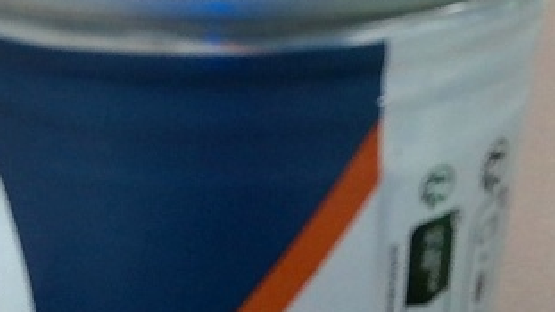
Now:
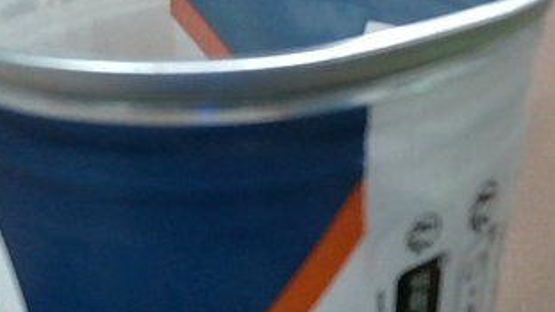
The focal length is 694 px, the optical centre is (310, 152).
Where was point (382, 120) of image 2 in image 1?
moved
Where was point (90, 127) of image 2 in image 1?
moved
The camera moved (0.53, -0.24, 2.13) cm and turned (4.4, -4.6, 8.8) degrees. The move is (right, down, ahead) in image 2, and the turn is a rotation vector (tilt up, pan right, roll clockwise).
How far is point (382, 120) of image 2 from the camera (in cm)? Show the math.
In image 1: it moved, so can't triangulate
Depth ≈ 7.3 cm
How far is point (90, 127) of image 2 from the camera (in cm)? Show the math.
In image 1: it moved, so can't triangulate
Depth ≈ 6.9 cm
